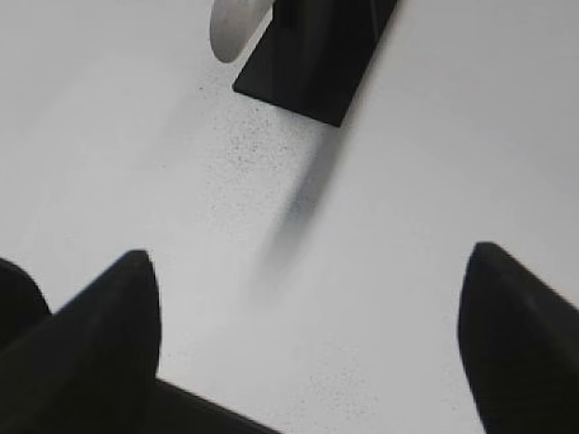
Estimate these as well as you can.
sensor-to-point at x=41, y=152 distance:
0.393 m
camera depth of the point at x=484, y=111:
0.412 m
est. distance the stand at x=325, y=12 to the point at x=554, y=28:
0.191 m
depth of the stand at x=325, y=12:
0.372 m
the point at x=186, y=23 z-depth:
0.445 m
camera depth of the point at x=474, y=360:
0.116 m
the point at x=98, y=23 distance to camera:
0.442 m
